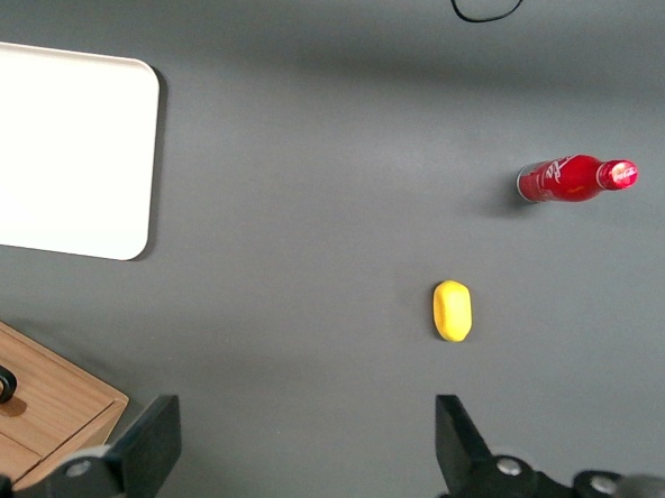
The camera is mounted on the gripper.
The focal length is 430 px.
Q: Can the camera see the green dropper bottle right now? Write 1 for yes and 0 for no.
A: 0
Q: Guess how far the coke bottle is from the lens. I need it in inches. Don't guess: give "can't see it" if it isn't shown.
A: 18.1
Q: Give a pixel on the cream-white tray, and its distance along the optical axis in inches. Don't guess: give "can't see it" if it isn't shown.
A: (x=44, y=143), 22.6 inches
